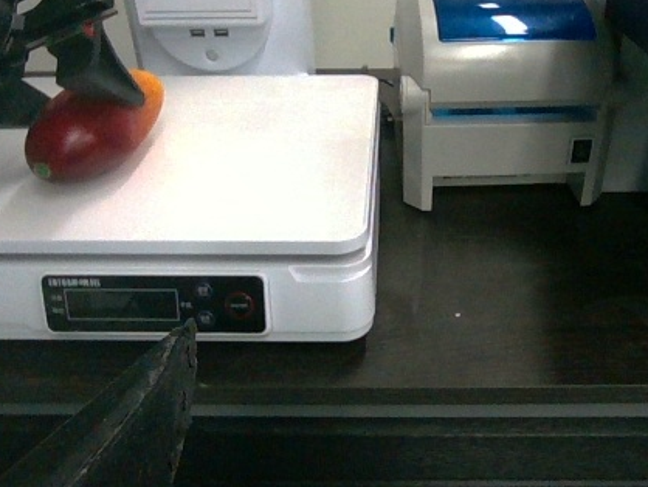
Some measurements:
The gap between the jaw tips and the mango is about 351 mm.
